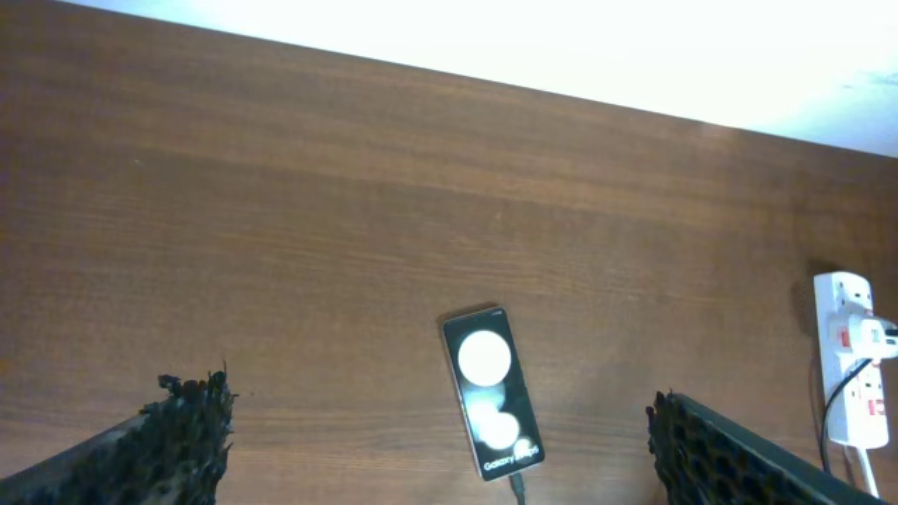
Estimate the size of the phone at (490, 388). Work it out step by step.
Physical span ≈ 16.5 cm
Edge pixels: (470, 313), (514, 472)
Span in the image = √((514 - 470)² + (472 - 313)²) = 165 px
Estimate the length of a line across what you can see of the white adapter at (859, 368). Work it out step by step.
Physical span ≈ 20.7 cm
Edge pixels: (852, 274), (866, 448)
Span in the image = √((866 - 852)² + (448 - 274)²) = 175 px
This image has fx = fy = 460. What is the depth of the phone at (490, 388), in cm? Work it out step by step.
Depth = focal length × physical span / span in the image = 460 × 16.5 / 165 = 46.0 cm
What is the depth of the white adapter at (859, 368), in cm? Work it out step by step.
Depth = focal length × physical span / span in the image = 460 × 20.7 / 175 = 54.4 cm
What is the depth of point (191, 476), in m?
0.083
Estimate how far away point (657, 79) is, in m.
0.529
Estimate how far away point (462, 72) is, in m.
0.542
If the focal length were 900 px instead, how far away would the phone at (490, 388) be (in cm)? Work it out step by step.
Depth = focal length × physical span / span in the image = 900 × 16.5 / 165 = 90.0 cm
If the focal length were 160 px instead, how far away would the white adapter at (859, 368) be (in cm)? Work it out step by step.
Depth = focal length × physical span / span in the image = 160 × 20.7 / 175 = 18.9 cm
